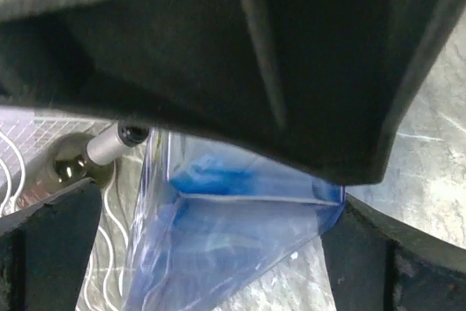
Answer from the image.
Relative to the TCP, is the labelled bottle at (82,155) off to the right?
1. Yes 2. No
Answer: 2
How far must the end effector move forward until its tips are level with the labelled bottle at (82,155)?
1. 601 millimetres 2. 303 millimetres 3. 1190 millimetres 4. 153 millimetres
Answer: 4
